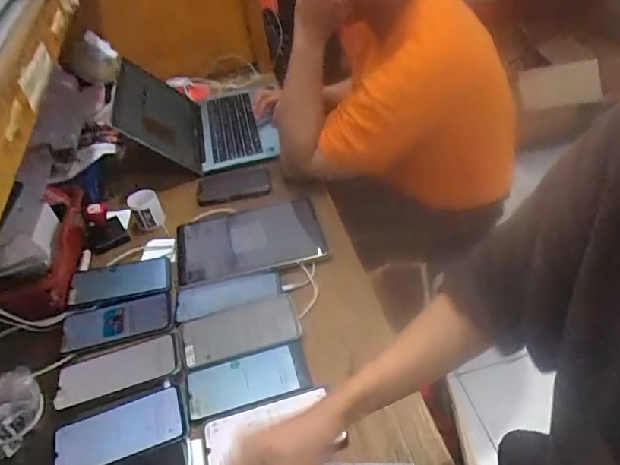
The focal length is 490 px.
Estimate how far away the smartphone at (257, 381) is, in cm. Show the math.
Edge pixels: (188, 397), (306, 363)
Actual span parallel to the image plane: about 16.2 cm
Apparent span = sqrt((306 - 188)^2 + (397 - 363)^2) = 123 px
Distance = focal length * actual span / apparent span = 490 * 16.2 / 123 = 64.5 cm
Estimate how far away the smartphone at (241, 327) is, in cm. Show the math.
Edge pixels: (183, 347), (296, 316)
Actual span parallel to the image plane: about 17.0 cm
Apparent span = sqrt((296 - 183)^2 + (347 - 316)^2) = 117 px
Distance = focal length * actual span / apparent span = 490 * 17.0 / 117 = 71.2 cm
